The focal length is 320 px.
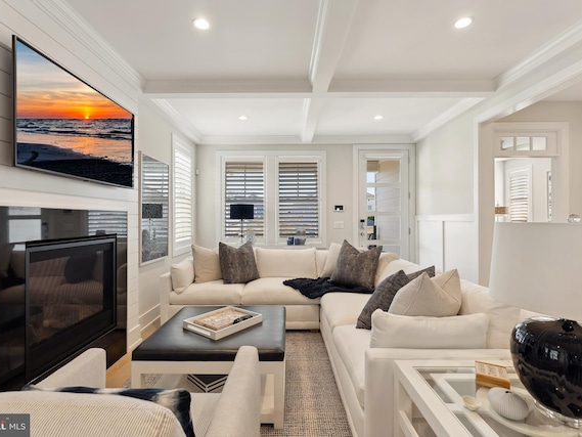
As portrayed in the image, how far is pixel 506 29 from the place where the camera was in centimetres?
235

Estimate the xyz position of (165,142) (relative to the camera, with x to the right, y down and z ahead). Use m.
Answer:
(-1.61, -0.96, 4.04)

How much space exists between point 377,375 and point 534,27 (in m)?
2.66

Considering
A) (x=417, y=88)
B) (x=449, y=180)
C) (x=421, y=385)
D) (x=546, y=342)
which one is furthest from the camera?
(x=449, y=180)

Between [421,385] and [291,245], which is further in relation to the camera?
[291,245]

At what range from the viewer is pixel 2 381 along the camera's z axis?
5.31ft

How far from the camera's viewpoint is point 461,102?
3.87m

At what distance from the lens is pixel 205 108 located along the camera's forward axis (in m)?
4.04

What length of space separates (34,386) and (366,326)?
181 centimetres

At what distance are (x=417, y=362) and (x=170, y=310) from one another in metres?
2.61

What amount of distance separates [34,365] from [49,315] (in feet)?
0.95

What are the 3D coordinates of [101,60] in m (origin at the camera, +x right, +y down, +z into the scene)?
(-1.52, -1.26, 2.53)

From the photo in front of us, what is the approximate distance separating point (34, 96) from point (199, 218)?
3842 millimetres

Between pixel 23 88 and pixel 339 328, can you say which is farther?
pixel 339 328

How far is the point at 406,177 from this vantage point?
5.62 meters

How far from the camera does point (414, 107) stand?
411 centimetres

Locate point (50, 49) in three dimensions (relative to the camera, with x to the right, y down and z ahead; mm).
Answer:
(-1524, -1069, 1995)

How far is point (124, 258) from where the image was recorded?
2.85m

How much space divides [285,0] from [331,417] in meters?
2.59

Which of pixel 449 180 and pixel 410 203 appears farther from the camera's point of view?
pixel 410 203

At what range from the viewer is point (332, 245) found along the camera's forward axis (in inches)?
159

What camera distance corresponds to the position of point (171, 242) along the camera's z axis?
4265mm

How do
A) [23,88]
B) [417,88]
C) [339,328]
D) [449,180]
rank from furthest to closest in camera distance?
[449,180] > [417,88] > [339,328] > [23,88]
